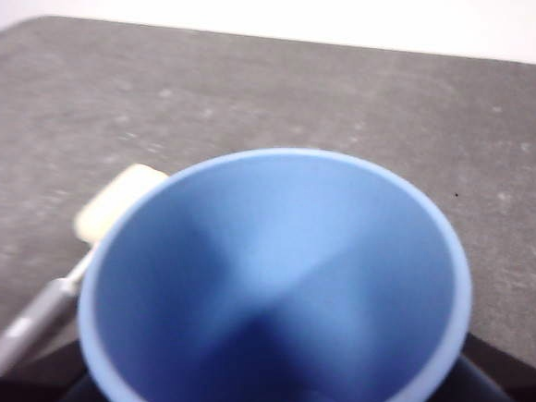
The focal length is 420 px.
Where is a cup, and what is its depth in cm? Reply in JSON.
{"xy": [274, 278], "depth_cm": 12.8}
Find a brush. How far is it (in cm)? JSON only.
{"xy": [60, 286], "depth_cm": 30.9}
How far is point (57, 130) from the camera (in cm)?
49.3
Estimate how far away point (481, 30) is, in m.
0.538
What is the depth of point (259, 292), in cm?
13.0
